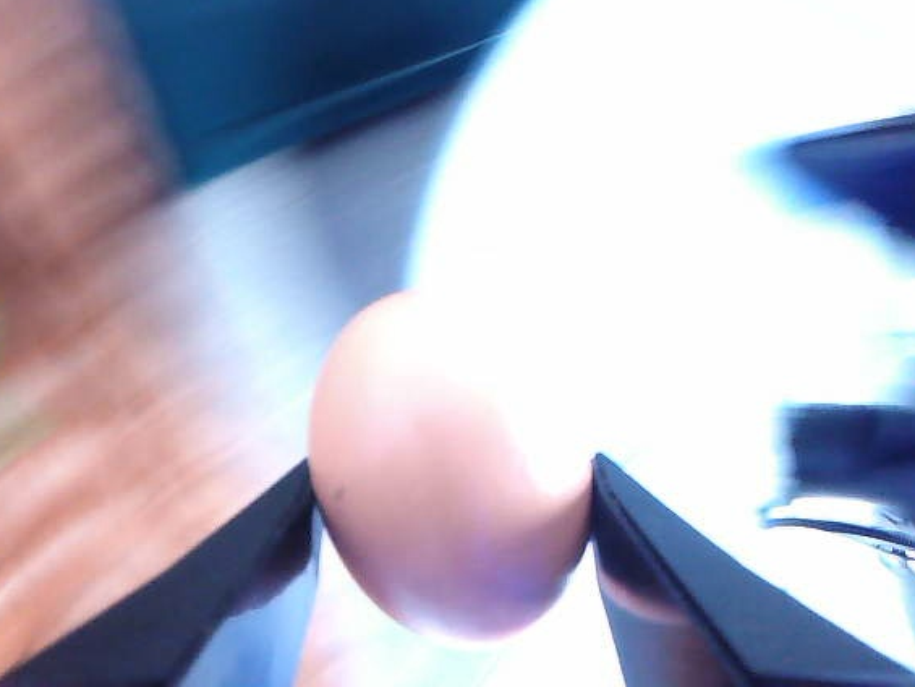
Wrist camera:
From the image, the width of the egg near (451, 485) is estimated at 3.9 cm.
